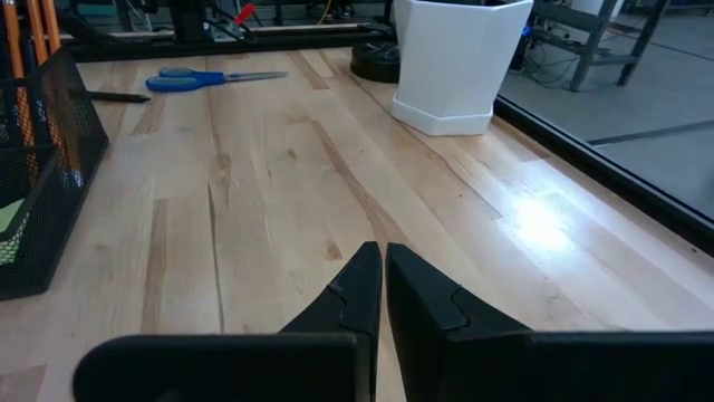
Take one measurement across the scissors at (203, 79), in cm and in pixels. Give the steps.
Physical size: about 15.1 cm
Edge pixels: (147, 79), (260, 79)
Size in pixels = 260 - 147 = 113 px
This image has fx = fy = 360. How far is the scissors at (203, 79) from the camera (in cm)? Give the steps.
Depth = focal length * physical size / size in pixels = 360 * 15.1 / 113 = 48.1 cm
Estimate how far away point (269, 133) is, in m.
0.41
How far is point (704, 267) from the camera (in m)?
0.26
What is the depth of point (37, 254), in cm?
22.3
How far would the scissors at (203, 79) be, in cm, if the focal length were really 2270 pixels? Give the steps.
Depth = focal length * physical size / size in pixels = 2270 * 15.1 / 113 = 303.3 cm
